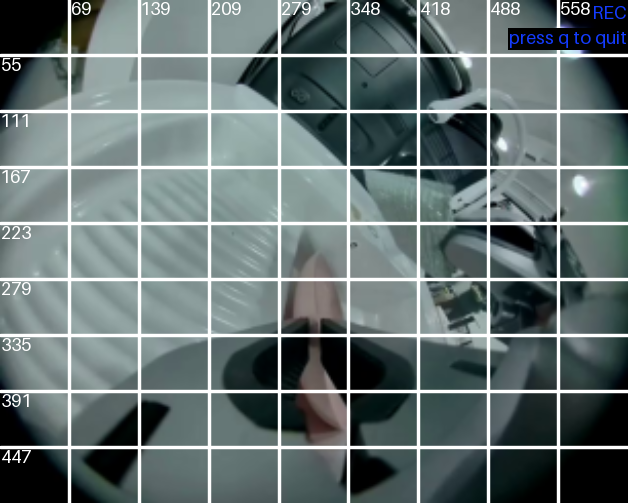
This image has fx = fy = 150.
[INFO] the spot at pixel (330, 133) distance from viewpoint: 40.9cm
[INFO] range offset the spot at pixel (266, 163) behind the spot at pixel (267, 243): 2.9cm
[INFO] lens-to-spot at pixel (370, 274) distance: 31.9cm
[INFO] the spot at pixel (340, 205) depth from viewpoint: 23.9cm
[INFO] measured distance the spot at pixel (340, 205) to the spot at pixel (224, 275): 19.8cm
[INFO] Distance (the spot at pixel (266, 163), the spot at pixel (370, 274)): 29.5cm
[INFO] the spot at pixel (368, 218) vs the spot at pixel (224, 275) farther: the spot at pixel (368, 218)
